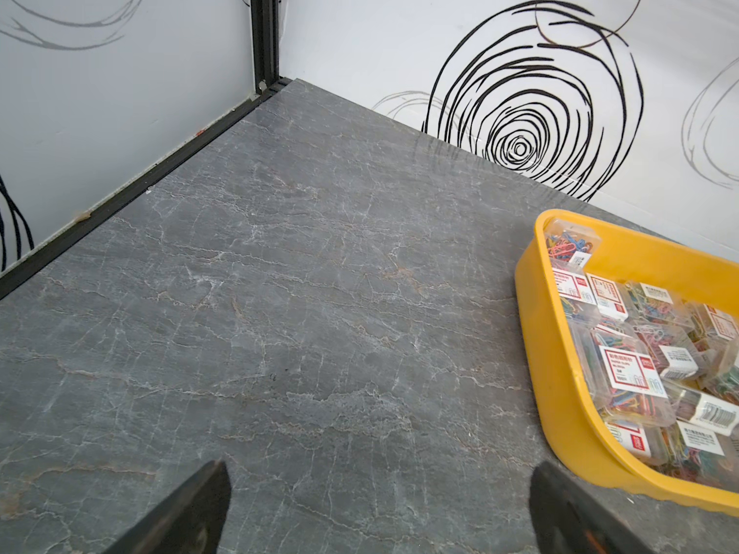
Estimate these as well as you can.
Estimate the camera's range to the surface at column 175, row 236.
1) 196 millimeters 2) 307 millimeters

2

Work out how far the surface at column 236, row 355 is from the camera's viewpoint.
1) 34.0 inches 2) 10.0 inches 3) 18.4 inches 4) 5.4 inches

2

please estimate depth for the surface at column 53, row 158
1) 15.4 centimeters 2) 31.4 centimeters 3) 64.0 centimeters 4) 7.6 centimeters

2

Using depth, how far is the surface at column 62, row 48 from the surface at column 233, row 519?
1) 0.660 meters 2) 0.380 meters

2

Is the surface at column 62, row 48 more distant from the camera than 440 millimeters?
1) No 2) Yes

1

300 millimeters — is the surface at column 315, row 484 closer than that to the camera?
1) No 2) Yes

2

